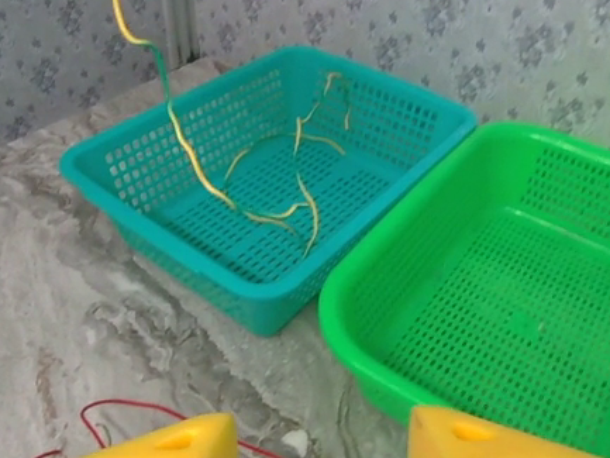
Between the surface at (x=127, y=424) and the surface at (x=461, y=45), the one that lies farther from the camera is the surface at (x=461, y=45).
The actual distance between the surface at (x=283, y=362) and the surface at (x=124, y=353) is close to 13.4 centimeters.
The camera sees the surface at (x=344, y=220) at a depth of 59.6 centimeters.
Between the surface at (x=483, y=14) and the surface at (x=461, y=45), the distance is 4.5 centimeters.
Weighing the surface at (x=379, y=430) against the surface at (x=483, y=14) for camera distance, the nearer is the surface at (x=379, y=430).
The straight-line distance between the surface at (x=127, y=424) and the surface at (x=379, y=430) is 19.2 centimeters.
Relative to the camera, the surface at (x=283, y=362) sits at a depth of 46.5 centimeters.
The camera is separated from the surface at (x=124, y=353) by 46.6 centimeters.
